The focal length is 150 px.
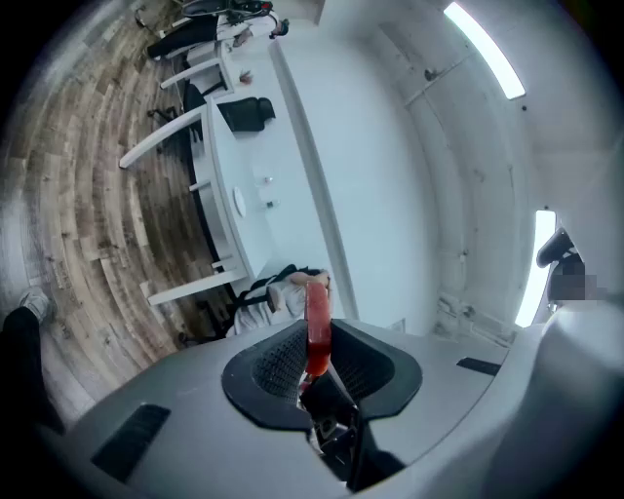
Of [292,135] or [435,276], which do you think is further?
[435,276]

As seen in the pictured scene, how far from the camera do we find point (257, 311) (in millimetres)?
1066

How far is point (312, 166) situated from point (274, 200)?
0.603 meters

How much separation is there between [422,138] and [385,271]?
2027 millimetres

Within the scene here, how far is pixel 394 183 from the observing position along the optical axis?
168.9cm

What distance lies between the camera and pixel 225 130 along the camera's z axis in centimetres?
70.9

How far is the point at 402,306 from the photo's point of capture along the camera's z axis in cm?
203.1

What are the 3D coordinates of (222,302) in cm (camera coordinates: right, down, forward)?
(-100.2, 60.1, 140.1)

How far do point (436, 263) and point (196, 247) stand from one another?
10.915ft

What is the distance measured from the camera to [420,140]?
1.621 metres

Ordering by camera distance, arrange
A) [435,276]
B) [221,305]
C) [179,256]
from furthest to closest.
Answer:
[435,276] > [221,305] > [179,256]

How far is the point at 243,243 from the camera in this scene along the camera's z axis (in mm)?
627

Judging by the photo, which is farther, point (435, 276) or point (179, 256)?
point (435, 276)

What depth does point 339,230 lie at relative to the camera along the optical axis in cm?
164.4

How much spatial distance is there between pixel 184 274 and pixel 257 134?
165.6 centimetres

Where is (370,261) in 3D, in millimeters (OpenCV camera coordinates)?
(711, 178, 1790)

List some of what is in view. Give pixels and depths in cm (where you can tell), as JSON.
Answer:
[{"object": "meat", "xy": [319, 321]}, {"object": "small white plate", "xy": [240, 203], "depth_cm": 74.1}]

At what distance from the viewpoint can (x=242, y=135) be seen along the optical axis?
136.6 centimetres
